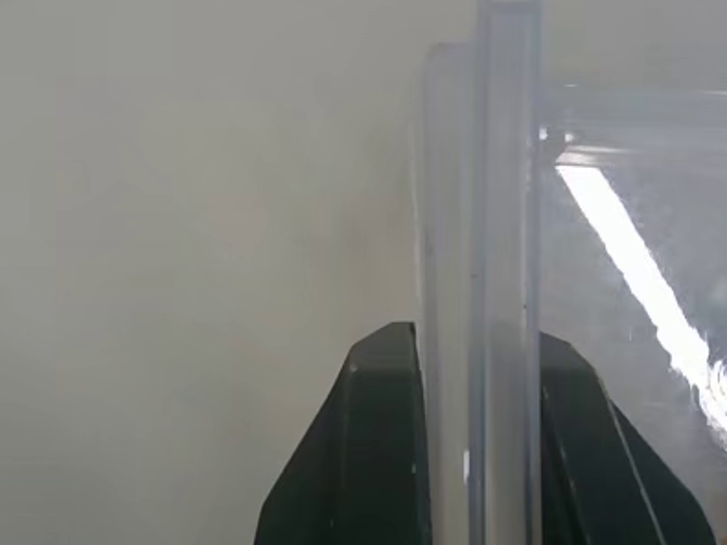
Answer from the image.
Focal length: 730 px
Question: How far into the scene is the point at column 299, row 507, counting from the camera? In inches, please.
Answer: 2.7 inches from the camera.

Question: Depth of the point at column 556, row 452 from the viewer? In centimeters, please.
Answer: Somewhere near 6.9 centimeters.

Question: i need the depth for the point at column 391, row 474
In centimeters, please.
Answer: 6.6 centimeters or so.

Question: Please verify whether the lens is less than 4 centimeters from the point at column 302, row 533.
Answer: no

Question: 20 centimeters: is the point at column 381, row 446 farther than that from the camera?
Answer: no

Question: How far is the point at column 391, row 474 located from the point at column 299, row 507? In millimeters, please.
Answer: Close to 9 millimeters.

